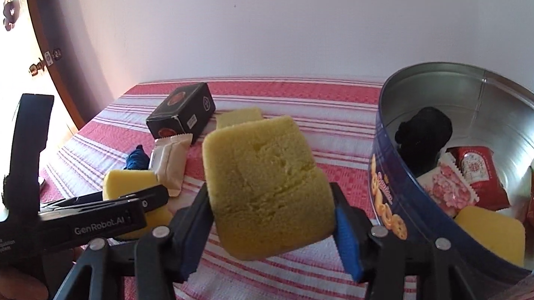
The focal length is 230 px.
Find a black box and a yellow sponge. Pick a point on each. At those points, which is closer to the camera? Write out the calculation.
Black box: at (189, 107), depth ≈ 27.0 cm
Yellow sponge: at (270, 196), depth ≈ 9.5 cm
Compare the depths: 9.5 < 27.0
Answer: yellow sponge
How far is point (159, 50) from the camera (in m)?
0.473
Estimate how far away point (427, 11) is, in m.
0.245
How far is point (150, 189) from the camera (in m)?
0.167
